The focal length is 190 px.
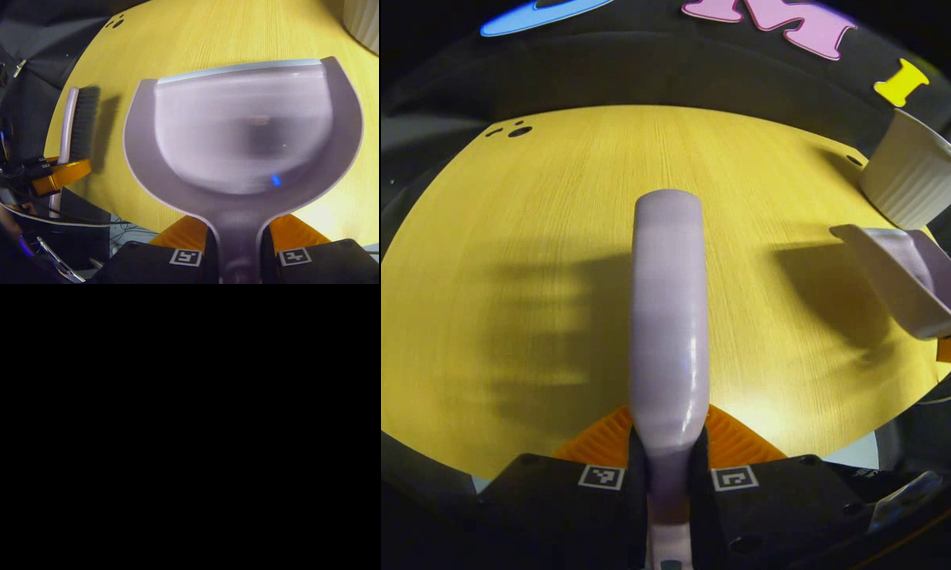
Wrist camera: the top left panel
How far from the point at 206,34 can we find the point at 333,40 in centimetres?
22.0

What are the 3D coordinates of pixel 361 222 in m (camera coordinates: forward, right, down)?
(0.116, 0.179, 0.114)

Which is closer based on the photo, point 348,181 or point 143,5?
point 348,181

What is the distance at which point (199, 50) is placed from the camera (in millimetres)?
262

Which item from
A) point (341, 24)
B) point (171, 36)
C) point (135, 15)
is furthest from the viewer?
point (135, 15)

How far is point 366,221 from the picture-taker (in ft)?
0.368

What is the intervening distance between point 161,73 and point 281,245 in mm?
298

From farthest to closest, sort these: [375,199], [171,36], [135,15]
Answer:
[135,15] → [171,36] → [375,199]

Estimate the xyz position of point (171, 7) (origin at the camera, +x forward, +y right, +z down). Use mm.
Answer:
(356, -80, -392)

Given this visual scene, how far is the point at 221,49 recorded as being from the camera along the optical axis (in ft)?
0.799

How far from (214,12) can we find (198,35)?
8.7 cm

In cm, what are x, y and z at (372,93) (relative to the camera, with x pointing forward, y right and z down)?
(13.1, 22.1, -6.5)

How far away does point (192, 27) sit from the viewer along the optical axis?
0.951 ft

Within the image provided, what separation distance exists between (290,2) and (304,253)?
0.430 metres

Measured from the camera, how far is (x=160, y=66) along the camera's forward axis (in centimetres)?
28.8

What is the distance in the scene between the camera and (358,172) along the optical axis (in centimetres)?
13.0

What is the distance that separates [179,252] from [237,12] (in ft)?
1.305

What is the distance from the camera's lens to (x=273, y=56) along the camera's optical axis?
0.204 m

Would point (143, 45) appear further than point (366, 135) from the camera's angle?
Yes

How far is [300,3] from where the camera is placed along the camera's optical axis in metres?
0.209

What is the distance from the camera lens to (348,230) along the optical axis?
0.122m

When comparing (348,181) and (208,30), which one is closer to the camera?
(348,181)

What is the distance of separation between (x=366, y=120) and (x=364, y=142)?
0.032m
